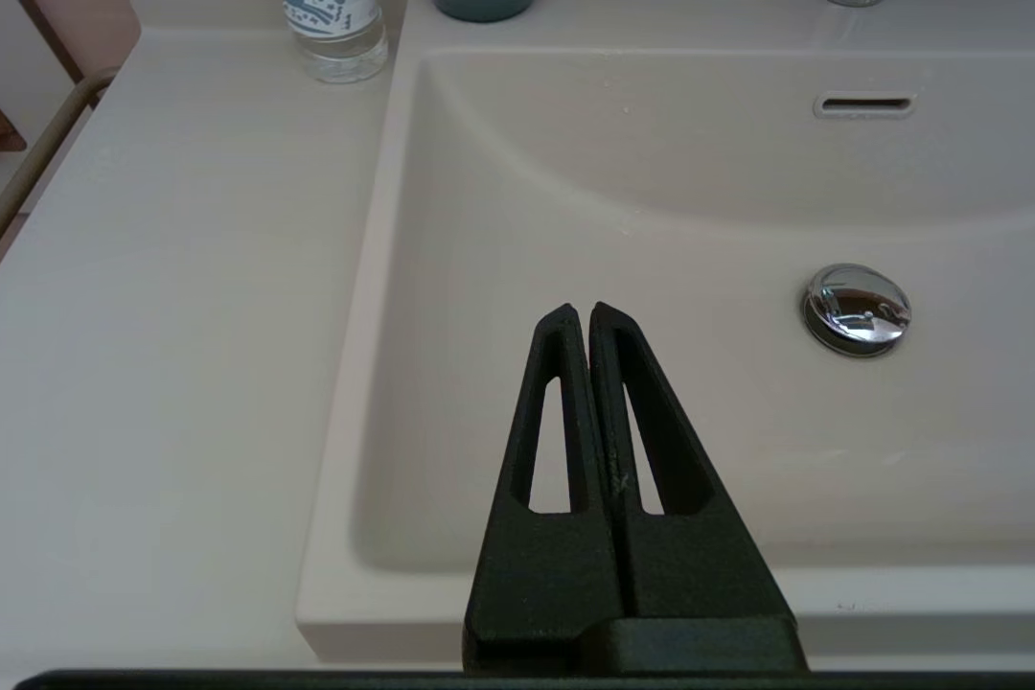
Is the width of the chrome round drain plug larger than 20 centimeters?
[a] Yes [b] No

[b] No

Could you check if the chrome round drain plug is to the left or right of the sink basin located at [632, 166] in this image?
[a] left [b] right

[b] right

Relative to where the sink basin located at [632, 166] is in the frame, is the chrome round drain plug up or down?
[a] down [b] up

[a] down

